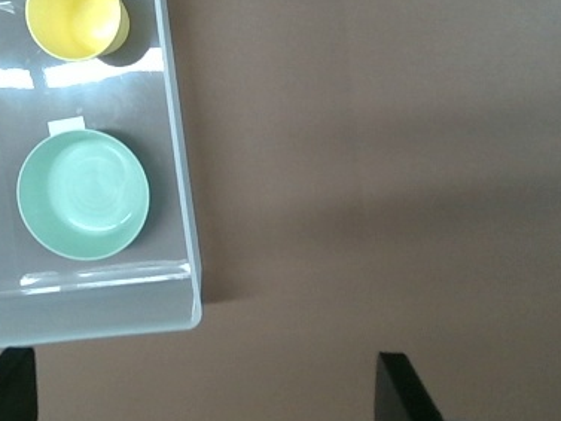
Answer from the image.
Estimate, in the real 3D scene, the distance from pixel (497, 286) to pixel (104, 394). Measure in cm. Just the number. 41.0
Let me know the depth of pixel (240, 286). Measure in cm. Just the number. 57.8
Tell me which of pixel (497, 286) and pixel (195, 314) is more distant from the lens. pixel (497, 286)
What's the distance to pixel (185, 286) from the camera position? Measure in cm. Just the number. 55.9
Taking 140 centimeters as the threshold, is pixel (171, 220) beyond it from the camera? no
